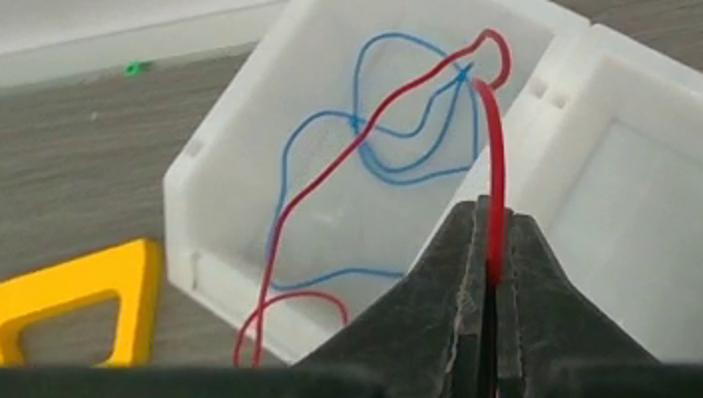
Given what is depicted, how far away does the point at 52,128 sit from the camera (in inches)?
19.57

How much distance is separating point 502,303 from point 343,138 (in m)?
0.33

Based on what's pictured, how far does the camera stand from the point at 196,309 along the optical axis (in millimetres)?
440

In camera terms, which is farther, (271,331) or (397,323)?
(271,331)

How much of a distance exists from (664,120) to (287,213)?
7.22 inches

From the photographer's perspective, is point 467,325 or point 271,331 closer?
point 467,325

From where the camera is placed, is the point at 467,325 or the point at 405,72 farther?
the point at 405,72

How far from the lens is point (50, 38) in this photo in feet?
1.70

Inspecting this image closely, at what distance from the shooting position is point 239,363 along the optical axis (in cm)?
42.4

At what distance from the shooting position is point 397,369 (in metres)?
0.08

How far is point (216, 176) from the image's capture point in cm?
37.8

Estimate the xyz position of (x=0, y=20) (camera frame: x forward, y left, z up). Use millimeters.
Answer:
(499, 186, 98)

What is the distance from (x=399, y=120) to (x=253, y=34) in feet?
0.35

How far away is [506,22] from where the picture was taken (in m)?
0.35

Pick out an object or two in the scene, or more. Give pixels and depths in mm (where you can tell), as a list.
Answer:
- blue wire (387,130)
- red wire (494,136)
- triangle (68,299): 448 mm
- bin (228,150): 375 mm

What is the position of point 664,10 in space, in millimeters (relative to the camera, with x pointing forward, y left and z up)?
(397, -152, 92)

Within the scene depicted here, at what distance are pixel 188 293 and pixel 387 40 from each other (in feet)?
0.49

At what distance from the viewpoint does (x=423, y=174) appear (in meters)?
0.41
